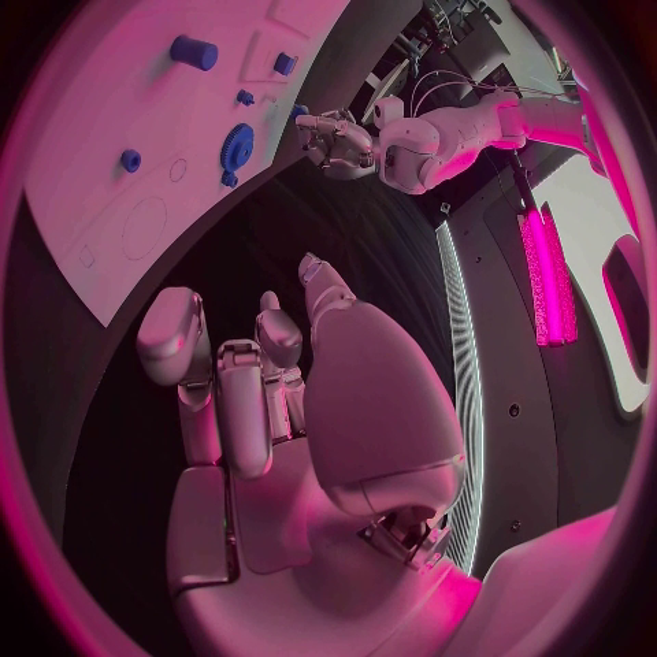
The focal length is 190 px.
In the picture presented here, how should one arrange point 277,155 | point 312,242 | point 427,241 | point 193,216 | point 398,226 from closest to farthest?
1. point 193,216
2. point 277,155
3. point 312,242
4. point 398,226
5. point 427,241

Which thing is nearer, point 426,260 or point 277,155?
point 277,155

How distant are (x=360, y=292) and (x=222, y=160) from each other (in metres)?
0.72

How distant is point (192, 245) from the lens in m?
0.26

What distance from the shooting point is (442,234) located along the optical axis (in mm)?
2169

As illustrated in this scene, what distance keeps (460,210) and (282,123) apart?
298.3 centimetres

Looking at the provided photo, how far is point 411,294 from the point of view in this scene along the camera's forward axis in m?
1.17

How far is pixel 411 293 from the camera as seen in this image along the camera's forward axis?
3.850 ft

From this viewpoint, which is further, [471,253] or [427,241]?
[427,241]

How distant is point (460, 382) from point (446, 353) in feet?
0.68

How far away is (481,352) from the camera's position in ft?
3.57

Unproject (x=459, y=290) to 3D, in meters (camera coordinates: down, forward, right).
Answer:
(-0.304, 1.543, 1.367)

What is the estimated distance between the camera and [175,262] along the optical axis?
236 millimetres

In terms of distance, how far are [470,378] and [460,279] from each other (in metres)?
0.94

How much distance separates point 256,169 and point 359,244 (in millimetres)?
782

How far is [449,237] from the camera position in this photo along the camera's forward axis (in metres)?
2.04

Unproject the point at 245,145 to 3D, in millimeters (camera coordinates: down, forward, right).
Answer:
(-201, 192, -106)

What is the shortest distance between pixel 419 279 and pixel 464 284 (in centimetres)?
67.4

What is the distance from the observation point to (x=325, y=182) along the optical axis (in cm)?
104.2

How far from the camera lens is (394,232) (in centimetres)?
140.8

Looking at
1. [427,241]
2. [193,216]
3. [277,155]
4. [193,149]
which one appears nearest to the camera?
[193,149]

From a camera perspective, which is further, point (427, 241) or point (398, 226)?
point (427, 241)

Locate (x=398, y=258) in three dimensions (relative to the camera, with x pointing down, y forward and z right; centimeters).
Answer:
(-41.7, 125.4, 55.9)
